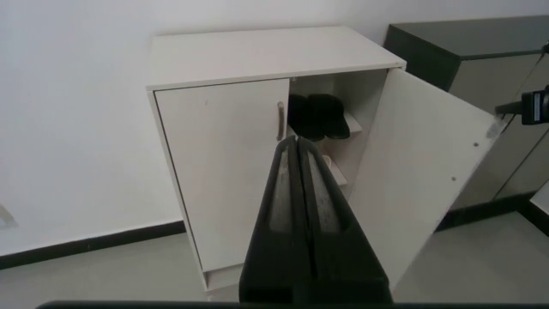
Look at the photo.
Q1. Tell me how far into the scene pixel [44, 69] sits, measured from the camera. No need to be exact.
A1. 0.69 m from the camera.

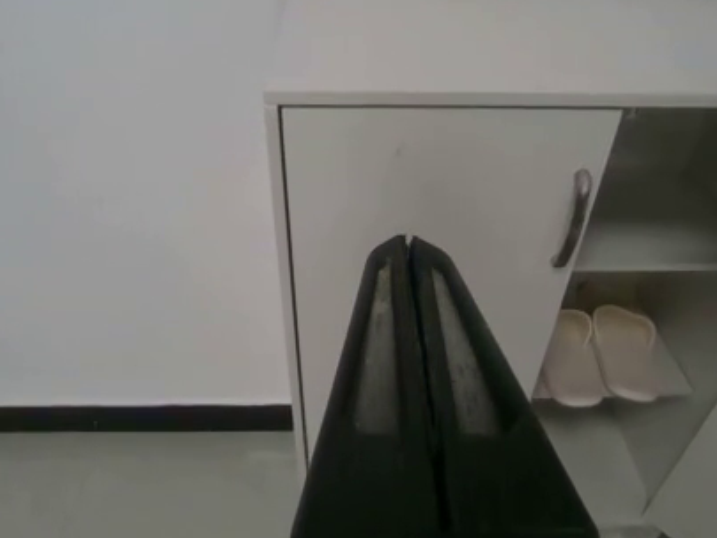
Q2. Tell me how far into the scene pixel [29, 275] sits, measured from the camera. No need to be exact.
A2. 0.88 m from the camera.

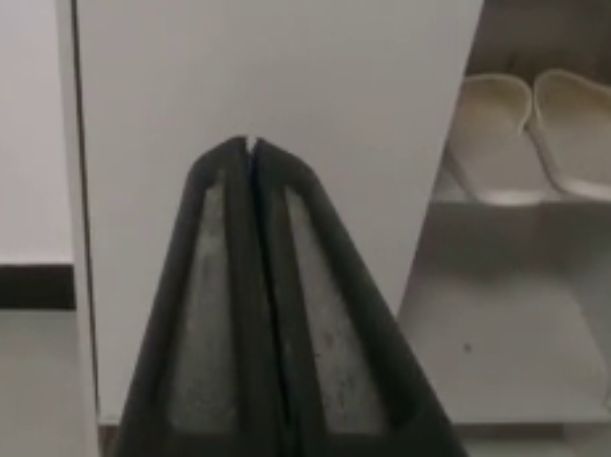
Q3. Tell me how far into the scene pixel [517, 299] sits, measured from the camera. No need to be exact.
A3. 1.00 m from the camera.

